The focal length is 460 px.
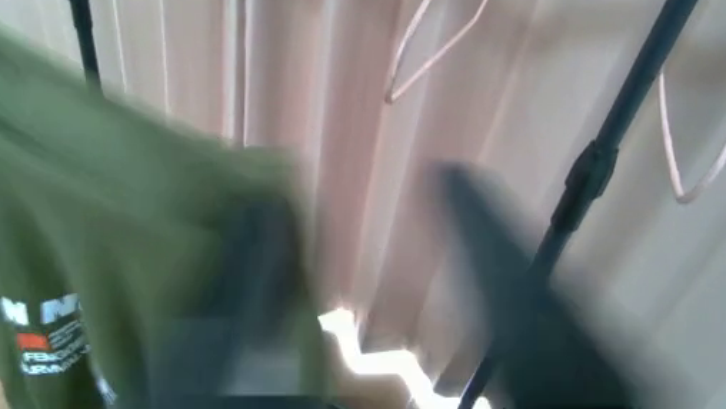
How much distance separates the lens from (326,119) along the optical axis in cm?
85.7

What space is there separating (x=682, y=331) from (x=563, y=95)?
481mm

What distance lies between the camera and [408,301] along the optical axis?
3.429 ft

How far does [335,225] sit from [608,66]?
57.8 centimetres

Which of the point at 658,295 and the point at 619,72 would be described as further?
the point at 658,295

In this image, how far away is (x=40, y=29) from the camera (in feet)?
3.421

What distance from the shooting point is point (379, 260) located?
1019mm

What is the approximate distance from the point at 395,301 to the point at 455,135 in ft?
1.453

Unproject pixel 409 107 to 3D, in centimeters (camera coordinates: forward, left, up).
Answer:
(79.4, -7.9, 16.3)

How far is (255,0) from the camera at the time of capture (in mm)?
771

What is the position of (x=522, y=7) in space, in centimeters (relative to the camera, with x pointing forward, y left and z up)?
(63.6, -21.5, 26.6)

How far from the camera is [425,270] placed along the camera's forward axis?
97.5 centimetres

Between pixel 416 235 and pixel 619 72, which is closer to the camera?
pixel 619 72

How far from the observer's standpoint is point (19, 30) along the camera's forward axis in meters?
1.074

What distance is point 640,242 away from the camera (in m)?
0.777

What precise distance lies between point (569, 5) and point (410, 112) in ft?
0.920

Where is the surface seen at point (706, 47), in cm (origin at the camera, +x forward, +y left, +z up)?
(59.9, -42.6, 19.5)

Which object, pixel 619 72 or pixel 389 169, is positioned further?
pixel 389 169

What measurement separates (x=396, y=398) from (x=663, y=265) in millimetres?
563

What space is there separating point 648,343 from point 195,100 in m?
0.981

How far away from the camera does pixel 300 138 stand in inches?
36.27
